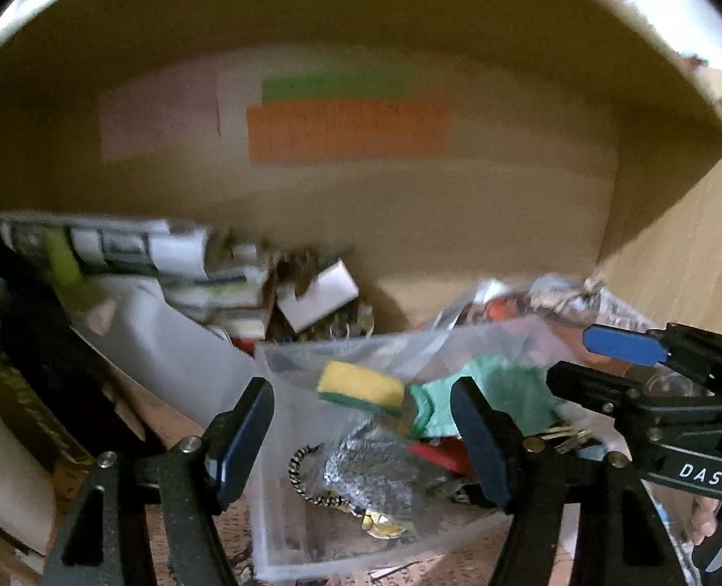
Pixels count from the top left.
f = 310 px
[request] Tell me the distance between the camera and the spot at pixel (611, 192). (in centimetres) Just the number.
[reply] 35.2
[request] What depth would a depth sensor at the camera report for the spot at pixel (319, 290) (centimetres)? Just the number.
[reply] 27.9
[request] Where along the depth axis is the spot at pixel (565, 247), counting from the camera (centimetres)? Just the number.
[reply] 39.1
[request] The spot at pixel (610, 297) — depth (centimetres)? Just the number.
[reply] 38.8
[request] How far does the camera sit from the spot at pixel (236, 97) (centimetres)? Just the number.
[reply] 23.8
